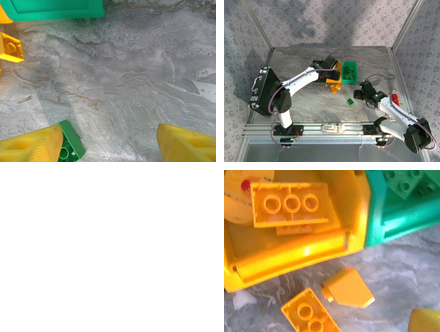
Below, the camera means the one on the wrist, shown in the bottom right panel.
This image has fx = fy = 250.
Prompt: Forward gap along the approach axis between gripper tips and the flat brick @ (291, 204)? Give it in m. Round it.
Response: 0.12 m more.

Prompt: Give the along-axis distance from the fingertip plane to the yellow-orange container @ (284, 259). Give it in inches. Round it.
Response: Roughly 4 in.

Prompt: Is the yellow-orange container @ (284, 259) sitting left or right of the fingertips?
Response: It's left for the yellow-orange container @ (284, 259).

